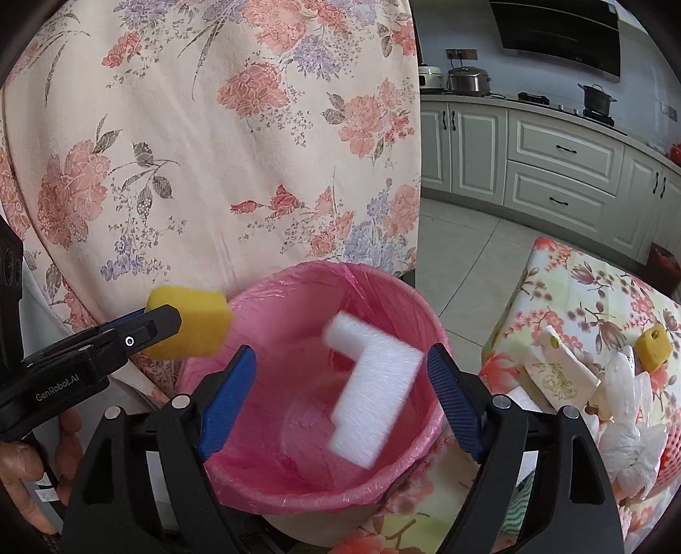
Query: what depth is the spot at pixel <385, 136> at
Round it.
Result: Approx. 17 inches
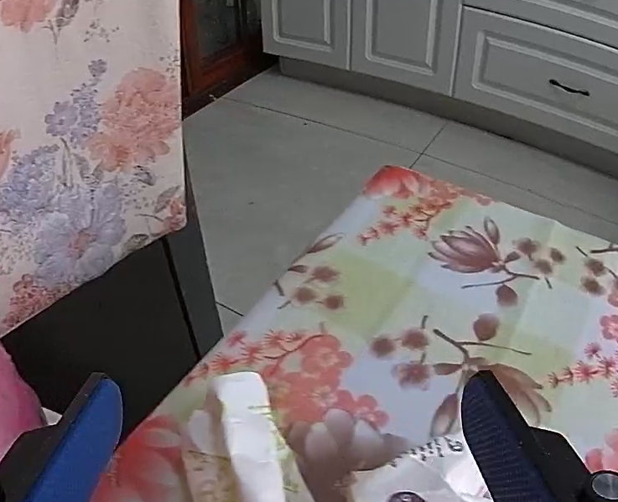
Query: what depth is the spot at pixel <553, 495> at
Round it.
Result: Approx. 3 inches
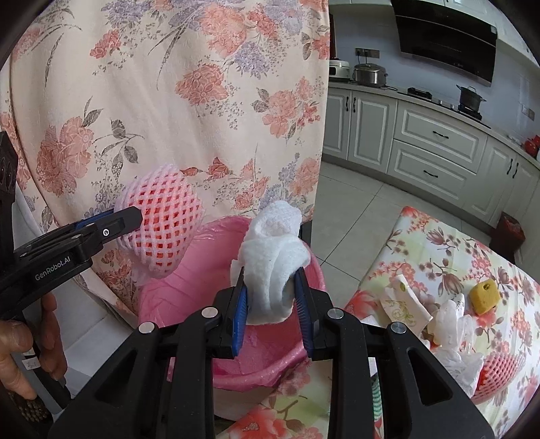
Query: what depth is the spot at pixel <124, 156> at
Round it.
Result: Approx. 9 inches
